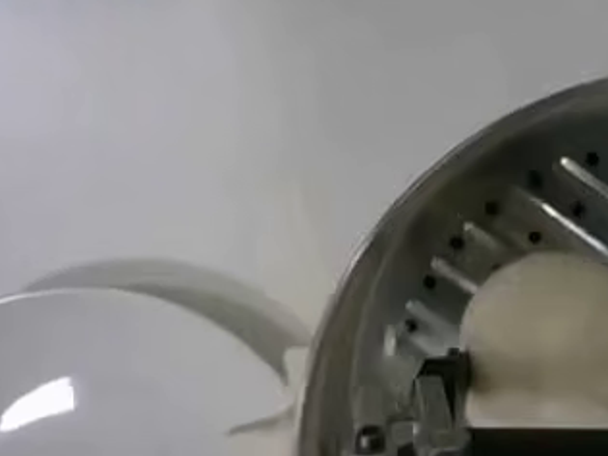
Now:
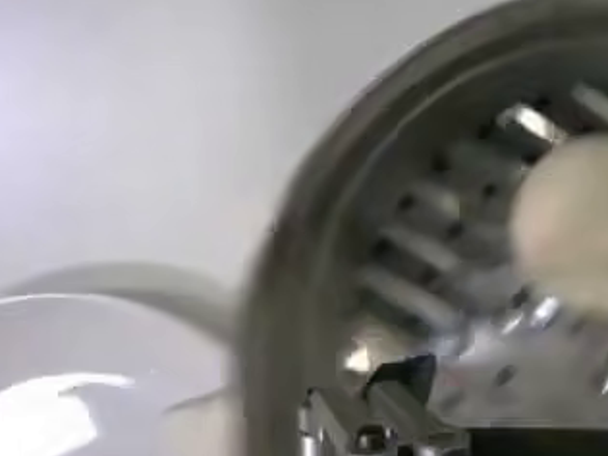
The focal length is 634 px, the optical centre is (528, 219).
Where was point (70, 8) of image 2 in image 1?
[124, 10]
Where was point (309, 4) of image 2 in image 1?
[358, 22]
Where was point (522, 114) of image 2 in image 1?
[573, 167]
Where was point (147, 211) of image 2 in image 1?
[187, 213]
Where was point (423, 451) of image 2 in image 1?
on the gripper
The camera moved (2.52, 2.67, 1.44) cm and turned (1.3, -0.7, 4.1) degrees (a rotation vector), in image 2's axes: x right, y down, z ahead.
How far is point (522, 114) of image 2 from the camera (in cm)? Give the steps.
Same point in image 1: (573, 167)
Lens distortion: small
With the camera's turn undone = (573, 167) rotated by (-1.3, 0.7, -4.1) degrees = (577, 178)
Parallax in y = 178 - 114 = 64 px
Pixels from centre = 178 - 219 = -41 px
Depth = (focal length · move down - pixels from centre · move ahead) / parallax = (634 · 2.67 - (-41) · 1.44) / 64 = (1692.78 - (-59.04)) / 64 = 1751.82 / 64 = 27.4 cm
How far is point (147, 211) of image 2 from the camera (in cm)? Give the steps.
Same point in image 1: (187, 213)
Lens distortion: small
With the camera's turn undone = (187, 213) rotated by (-1.3, 0.7, -4.1) degrees = (198, 251)
Parallax in x = 198 - 147 = 51 px
Pixels from centre = 198 - 528 = -330 px
Depth = (focal length · move right - pixels from centre · move ahead) / parallax = (634 · 2.52 - (-330) · 1.44) / 51 = (1597.68 - (-475.2)) / 51 = 2072.88 / 51 = 40.6 cm
